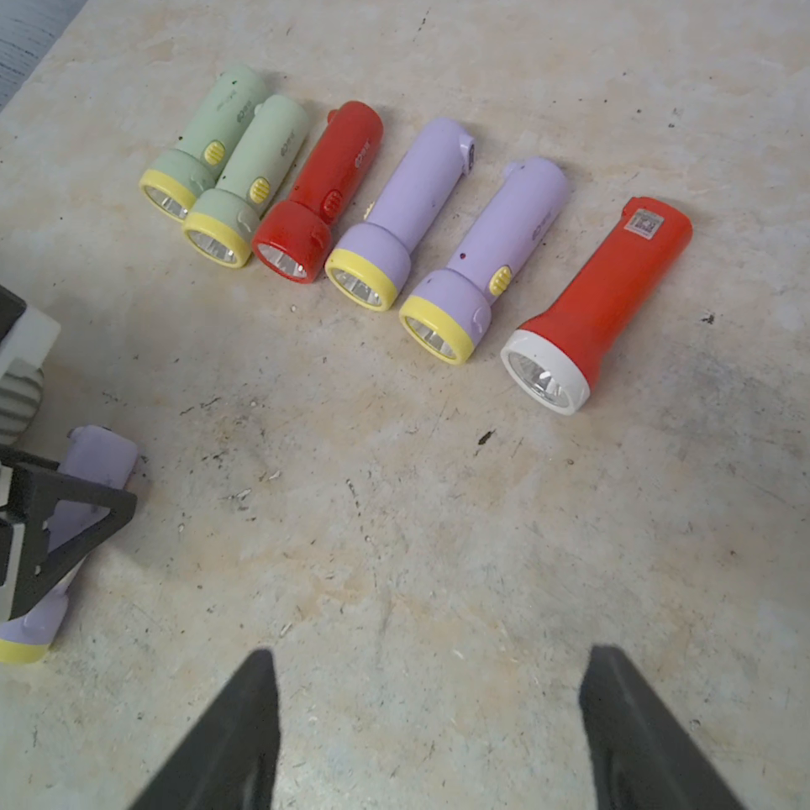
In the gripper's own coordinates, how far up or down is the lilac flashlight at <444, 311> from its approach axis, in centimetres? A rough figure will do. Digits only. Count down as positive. 3
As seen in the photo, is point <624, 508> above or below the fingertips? above
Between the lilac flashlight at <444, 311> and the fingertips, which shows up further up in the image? the lilac flashlight at <444, 311>
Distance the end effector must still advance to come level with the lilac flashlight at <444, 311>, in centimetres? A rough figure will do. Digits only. 21
